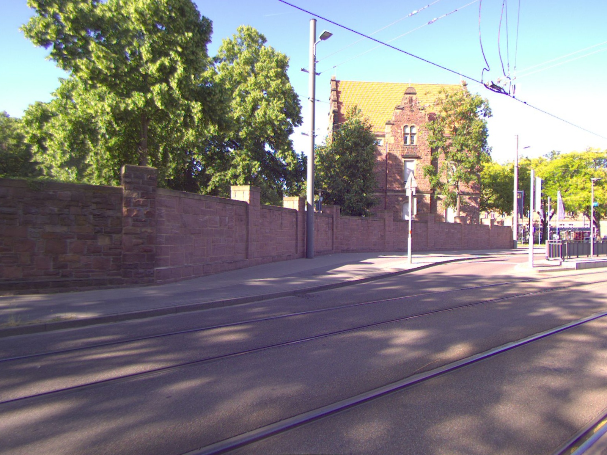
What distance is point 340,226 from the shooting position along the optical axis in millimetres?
21810

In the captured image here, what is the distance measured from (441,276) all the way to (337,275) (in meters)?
3.62

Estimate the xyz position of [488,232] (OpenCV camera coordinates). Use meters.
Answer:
(16.75, 0.46, 33.33)

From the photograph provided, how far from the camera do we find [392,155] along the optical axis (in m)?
43.2

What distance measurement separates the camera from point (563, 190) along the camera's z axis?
4798 cm

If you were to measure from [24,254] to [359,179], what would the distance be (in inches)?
822

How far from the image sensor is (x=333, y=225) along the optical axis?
21327mm

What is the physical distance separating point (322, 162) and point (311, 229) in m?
8.85

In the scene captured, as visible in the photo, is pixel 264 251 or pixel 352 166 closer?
pixel 264 251

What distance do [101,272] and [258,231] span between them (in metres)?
6.01

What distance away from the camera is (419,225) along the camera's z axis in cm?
2678

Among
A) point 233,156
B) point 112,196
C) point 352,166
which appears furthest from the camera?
point 233,156

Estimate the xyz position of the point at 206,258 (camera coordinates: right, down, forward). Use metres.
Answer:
(-2.85, 0.89, 11.07)

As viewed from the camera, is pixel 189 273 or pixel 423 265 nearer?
pixel 189 273

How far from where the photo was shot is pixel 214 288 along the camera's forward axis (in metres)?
8.61

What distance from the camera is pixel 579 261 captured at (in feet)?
55.8

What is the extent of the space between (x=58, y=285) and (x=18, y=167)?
220 feet

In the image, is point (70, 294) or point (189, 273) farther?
point (189, 273)

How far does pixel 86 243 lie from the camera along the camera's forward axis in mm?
8546

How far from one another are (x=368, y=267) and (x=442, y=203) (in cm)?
3365

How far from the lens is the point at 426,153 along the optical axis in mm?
43267

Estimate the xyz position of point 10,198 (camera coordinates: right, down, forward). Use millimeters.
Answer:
(-5989, -573, 7809)

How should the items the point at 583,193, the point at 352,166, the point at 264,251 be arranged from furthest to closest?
the point at 583,193
the point at 352,166
the point at 264,251
